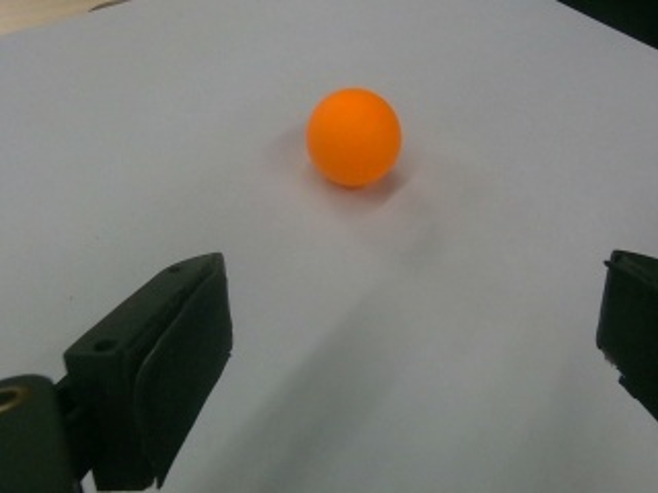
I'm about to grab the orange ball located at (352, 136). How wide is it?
1.5 in
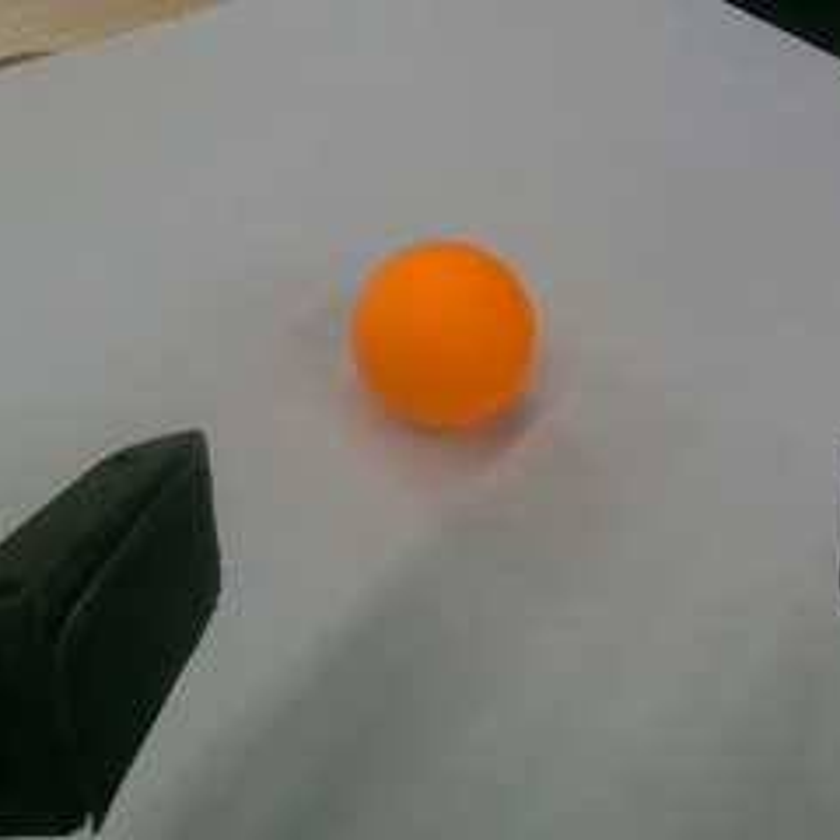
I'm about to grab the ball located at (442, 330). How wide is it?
1.5 in
